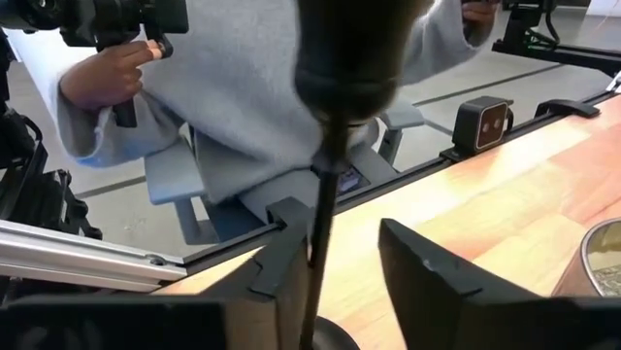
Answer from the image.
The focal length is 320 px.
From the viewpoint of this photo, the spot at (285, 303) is 0.065 m away.
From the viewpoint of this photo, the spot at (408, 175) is 0.319 m away.
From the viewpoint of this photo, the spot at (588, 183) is 0.287 m away.
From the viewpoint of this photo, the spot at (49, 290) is 0.193 m away.
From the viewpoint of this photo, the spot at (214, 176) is 0.669 m away.
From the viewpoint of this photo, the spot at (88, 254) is 0.197 m away.
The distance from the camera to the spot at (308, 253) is 0.092 m.
